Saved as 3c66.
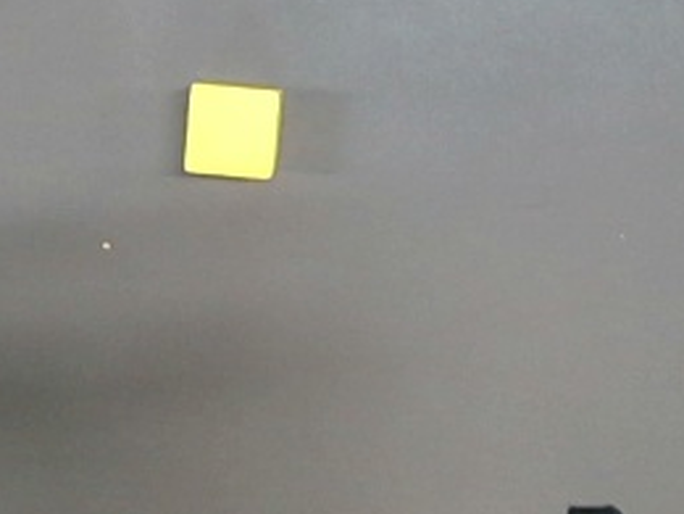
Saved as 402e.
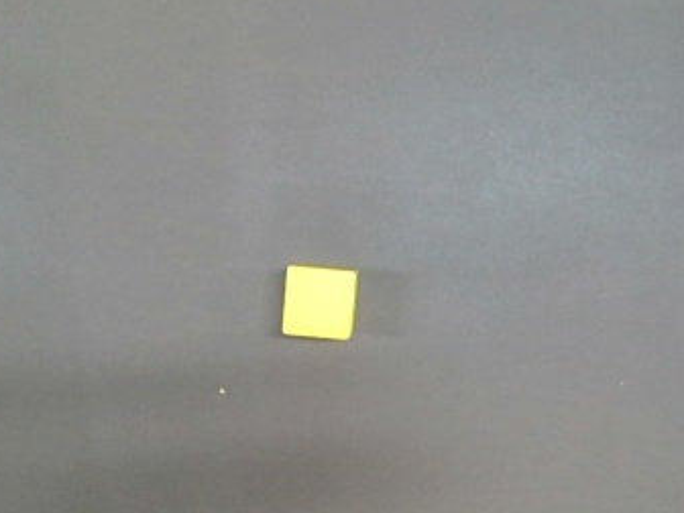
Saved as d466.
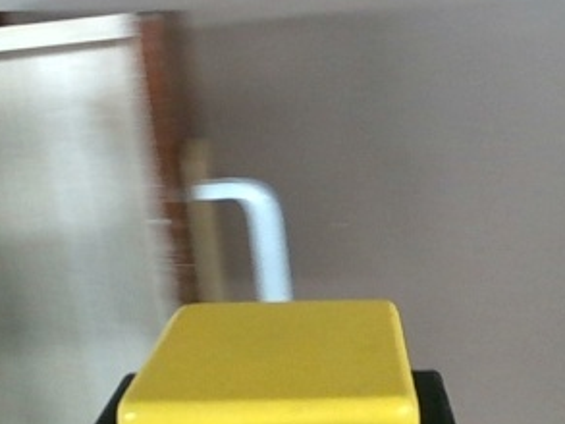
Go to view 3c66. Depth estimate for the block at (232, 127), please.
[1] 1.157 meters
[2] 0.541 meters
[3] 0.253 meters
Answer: 2
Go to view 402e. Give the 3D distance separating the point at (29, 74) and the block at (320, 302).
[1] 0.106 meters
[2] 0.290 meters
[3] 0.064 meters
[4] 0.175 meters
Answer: 2
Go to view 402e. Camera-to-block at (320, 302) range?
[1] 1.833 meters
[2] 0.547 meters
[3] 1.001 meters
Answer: 2
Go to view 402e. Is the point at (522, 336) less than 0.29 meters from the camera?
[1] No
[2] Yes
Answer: 1
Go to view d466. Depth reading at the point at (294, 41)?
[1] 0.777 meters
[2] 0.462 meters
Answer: 2
